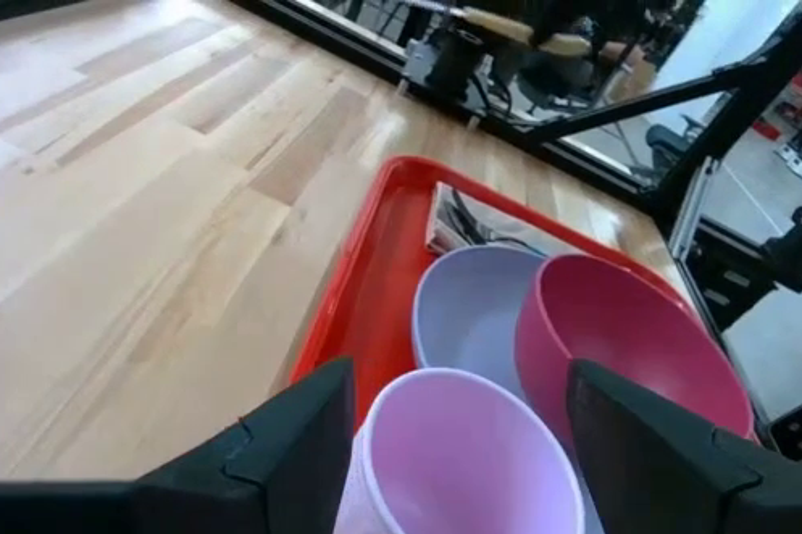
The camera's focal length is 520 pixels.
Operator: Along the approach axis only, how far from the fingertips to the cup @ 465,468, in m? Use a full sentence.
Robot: Projected onto the approach axis, the distance from the fingertips to the cup @ 465,468 comes to 0.096 m.
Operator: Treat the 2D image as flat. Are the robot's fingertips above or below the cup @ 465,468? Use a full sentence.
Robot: In the 2D image, the robot's fingertips are above the cup @ 465,468.
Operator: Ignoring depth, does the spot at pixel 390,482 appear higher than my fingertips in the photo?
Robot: No.
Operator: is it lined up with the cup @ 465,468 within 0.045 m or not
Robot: no
